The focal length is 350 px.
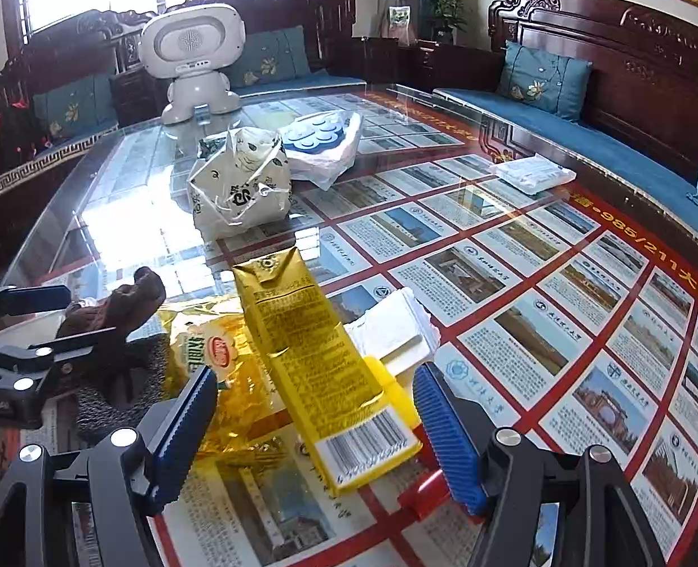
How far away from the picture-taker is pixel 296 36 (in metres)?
1.540

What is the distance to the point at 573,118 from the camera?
1.185 metres

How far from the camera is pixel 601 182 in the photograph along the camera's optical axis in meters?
0.477

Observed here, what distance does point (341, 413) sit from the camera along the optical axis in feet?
0.431

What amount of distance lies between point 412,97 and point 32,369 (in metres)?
0.998

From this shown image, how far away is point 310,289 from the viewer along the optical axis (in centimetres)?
16.4

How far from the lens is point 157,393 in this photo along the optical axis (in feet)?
0.535

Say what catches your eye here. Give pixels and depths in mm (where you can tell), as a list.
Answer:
- crumpled clear-yellow wrapper (230, 381)
- flat white packet (534, 172): 410 mm
- yellow carton (314, 353): 147 mm

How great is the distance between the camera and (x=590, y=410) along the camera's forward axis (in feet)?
0.584

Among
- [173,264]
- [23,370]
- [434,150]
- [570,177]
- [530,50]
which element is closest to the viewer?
[23,370]

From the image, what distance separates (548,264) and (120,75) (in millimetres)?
1534

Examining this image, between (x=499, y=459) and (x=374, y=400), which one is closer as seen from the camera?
(x=499, y=459)

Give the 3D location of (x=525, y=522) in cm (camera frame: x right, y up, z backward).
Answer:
(3.5, -4.5, -4.8)

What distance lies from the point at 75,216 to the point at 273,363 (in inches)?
17.19

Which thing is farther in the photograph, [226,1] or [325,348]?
[226,1]

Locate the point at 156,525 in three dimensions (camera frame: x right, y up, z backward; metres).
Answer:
(-0.094, -0.126, -0.125)

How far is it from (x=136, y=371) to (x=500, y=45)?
7.054ft

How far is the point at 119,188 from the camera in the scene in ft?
1.406
